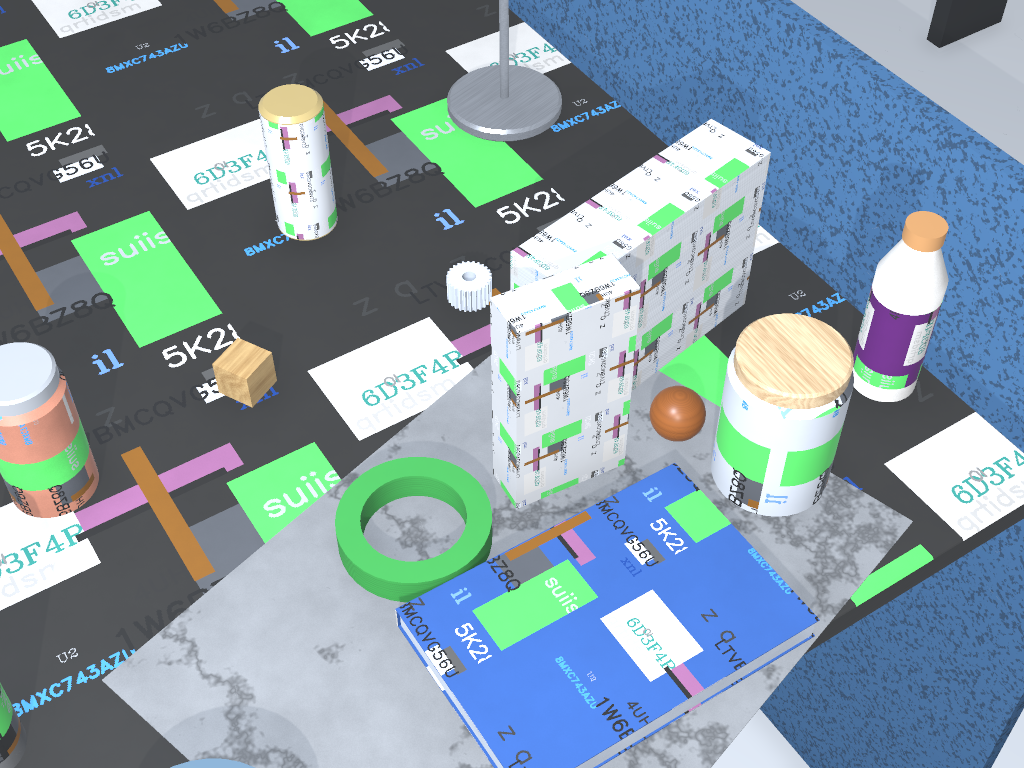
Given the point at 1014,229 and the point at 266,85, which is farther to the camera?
the point at 266,85

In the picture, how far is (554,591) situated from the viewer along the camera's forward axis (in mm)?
943

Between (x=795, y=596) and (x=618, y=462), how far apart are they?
0.567 ft

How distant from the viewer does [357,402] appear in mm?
1089

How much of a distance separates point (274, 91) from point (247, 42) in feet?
1.024

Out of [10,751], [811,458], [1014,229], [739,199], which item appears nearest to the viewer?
[10,751]

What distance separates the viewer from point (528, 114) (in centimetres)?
131.8

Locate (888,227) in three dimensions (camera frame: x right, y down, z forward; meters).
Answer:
(0.342, -0.142, 1.251)

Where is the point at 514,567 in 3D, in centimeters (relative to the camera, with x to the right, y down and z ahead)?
(0.2, 12.7, 95.7)

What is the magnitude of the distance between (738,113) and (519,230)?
29.7 cm

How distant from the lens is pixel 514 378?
2.999ft

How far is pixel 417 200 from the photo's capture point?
4.115 feet

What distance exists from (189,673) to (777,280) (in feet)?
1.924

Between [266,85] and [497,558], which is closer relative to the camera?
[497,558]

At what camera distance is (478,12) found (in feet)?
4.791

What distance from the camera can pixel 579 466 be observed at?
3.338 ft

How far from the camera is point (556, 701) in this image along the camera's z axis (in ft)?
2.910
